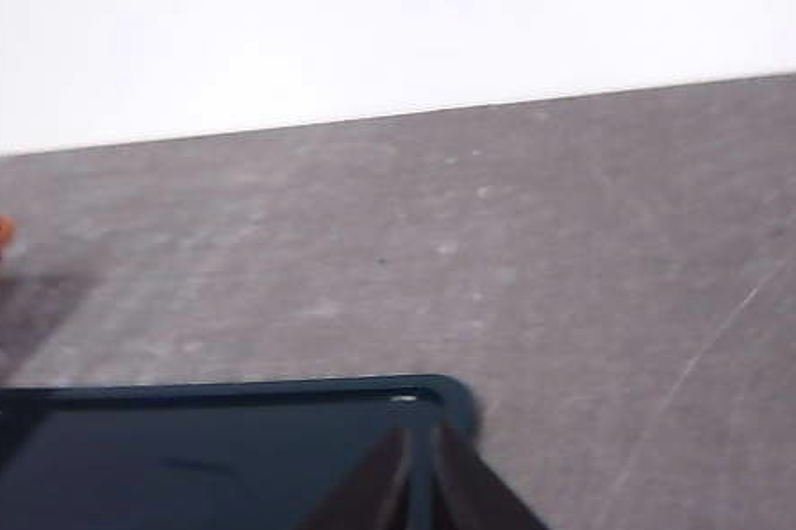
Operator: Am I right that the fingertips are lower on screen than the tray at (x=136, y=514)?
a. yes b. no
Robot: b. no
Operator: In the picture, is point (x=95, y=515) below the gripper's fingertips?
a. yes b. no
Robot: a. yes
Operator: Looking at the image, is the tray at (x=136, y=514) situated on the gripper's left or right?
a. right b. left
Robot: b. left
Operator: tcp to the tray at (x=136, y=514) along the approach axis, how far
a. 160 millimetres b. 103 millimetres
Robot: a. 160 millimetres
